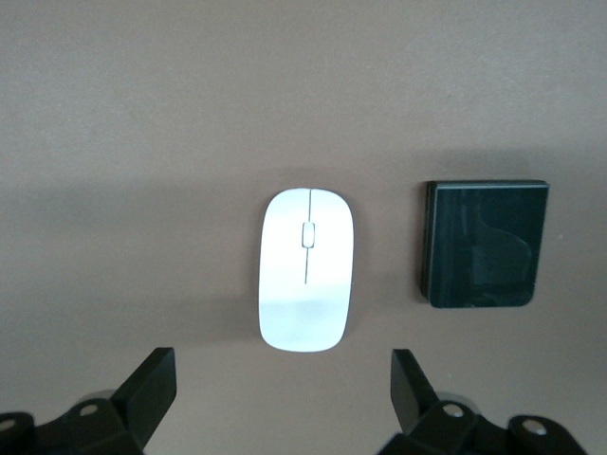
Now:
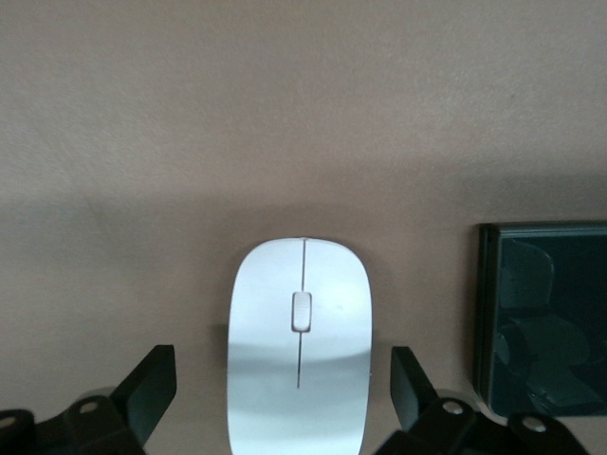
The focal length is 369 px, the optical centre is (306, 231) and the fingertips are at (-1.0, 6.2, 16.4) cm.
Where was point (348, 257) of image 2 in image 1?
[339, 201]
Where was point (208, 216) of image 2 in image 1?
[244, 174]
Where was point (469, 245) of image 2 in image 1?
[419, 195]
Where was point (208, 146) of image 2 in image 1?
[246, 125]
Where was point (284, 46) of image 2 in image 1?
[298, 59]
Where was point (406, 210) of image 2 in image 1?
[377, 171]
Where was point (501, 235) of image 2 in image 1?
[437, 187]
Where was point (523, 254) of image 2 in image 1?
[451, 200]
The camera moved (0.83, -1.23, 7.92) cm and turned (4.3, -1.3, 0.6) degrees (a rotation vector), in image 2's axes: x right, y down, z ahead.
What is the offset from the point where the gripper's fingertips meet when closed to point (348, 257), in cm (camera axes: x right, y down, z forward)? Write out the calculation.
Same point in image 1: (339, 201)
Lens distortion: small
Corrected for the turn = (339, 201) rotated by (-4.3, 1.3, -0.6) degrees = (347, 228)
Parallax in y = 228 − 257 = -29 px
Pixels from centre = 228 − 231 = -3 px
Depth = (focal length × move down − pixels from centre × move ahead) ÷ parallax = (369 × (-1.23) − (-3) × 7.92) ÷ (-29) = (-453.87 − (-23.76)) ÷ (-29) = -430.11 ÷ (-29) = 14.8 cm
Right of the camera = (x − centre x) × depth ÷ focal length = (348 − 306) × 14.8 ÷ 369 = 1.7 cm
Down from the camera = (y − centre y) × depth ÷ focal length = (257 − 231) × 14.8 ÷ 369 = 1.0 cm
From the fingertips = (right, down, depth) − fingertips = (1.7, 1.0, 14.8) − (-1.0, 6.2, 16.4) = (2.7, -5.2, -1.6) cm
Between the fingers? no
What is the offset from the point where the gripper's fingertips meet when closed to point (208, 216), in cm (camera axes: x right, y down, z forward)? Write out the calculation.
Same point in image 1: (244, 174)
Lens distortion: small
Corrected for the turn = (244, 174) rotated by (-4.3, 1.3, -0.6) degrees = (253, 203)
Parallax in x = 253 − 208 = 45 px
Pixels from centre = 253 − 306 = -53 px
Depth = (focal length × move right − pixels from centre × move ahead) ÷ parallax = (369 × 0.83 − (-53) × 7.92) ÷ 45 = (306.27 − (-419.76)) ÷ 45 = 726.03 ÷ 45 = 16.1 cm
Right of the camera = (x − centre x) × depth ÷ focal length = (208 − 306) × 16.1 ÷ 369 = -4.3 cm
Down from the camera = (y − centre y) × depth ÷ focal length = (216 − 231) × 16.1 ÷ 369 = -0.7 cm
From the fingertips = (right, down, depth) − fingertips = (-4.3, -0.7, 16.1) − (-1.0, 6.2, 16.4) = (-3.3, -6.9, -0.3) cm
Between the fingers? no
